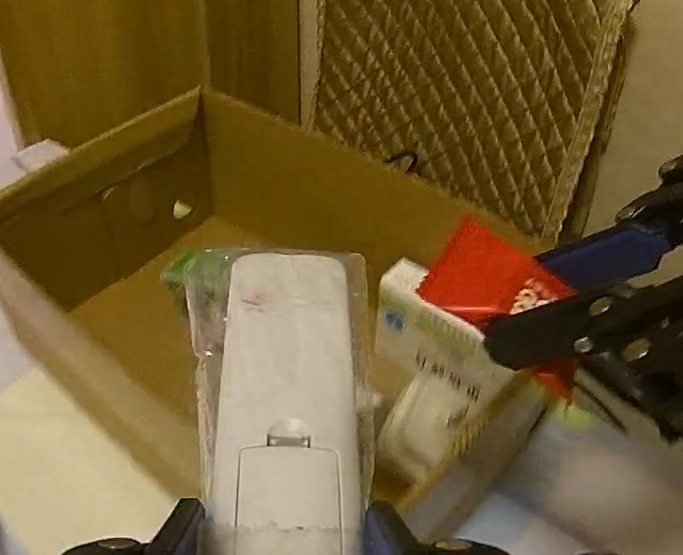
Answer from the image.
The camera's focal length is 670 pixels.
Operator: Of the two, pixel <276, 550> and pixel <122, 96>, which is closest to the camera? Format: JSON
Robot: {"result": "pixel <276, 550>"}
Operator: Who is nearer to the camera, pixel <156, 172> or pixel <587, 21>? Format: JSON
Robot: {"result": "pixel <156, 172>"}
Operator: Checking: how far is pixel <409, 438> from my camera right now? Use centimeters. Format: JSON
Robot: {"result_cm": 37.5}
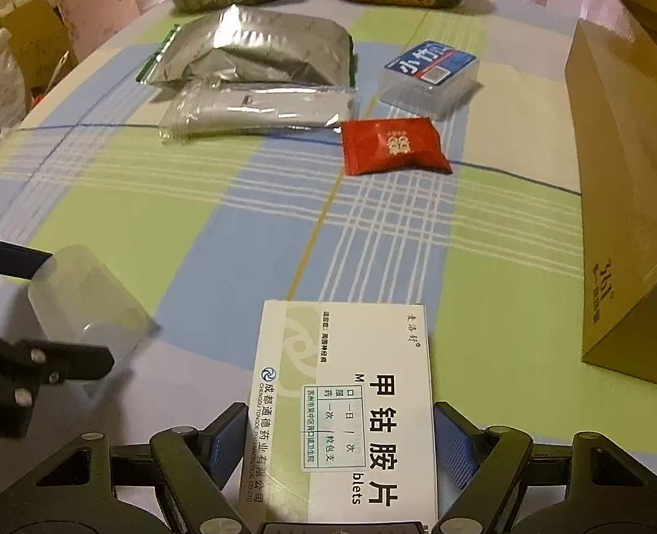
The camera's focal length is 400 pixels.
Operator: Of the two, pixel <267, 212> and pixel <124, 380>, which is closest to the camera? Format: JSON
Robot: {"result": "pixel <124, 380>"}
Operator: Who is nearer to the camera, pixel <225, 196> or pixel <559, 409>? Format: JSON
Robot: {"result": "pixel <559, 409>"}
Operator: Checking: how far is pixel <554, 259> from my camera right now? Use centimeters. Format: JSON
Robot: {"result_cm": 21.5}
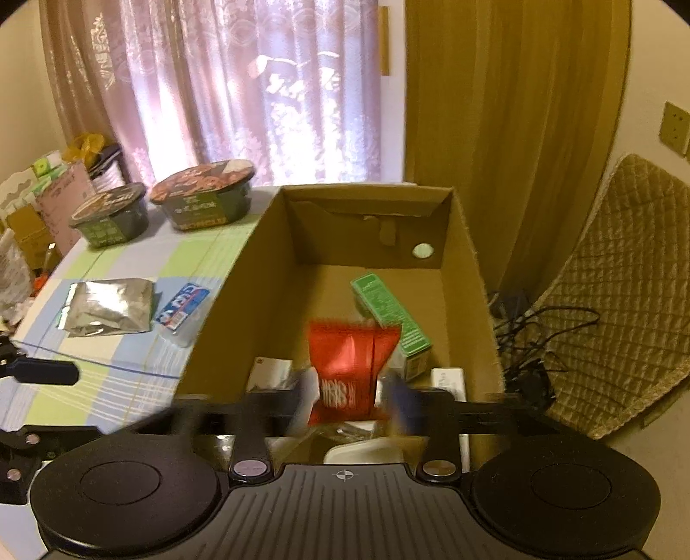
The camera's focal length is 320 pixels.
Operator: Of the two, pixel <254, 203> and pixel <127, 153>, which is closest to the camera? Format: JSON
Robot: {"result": "pixel <254, 203>"}
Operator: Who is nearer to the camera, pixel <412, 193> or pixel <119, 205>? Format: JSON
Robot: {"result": "pixel <412, 193>"}
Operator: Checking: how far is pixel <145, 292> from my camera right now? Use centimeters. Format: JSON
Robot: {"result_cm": 41.2}
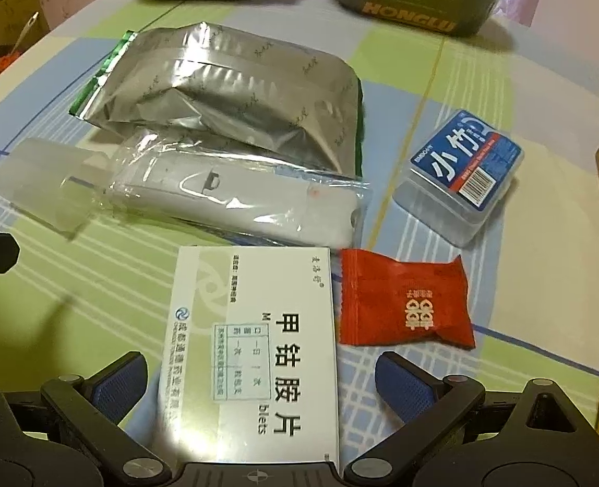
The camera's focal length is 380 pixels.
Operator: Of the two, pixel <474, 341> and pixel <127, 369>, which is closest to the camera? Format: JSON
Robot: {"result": "pixel <127, 369>"}
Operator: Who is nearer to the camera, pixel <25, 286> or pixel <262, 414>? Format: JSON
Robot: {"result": "pixel <262, 414>"}
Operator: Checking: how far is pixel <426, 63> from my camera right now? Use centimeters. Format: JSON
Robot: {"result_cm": 31.1}
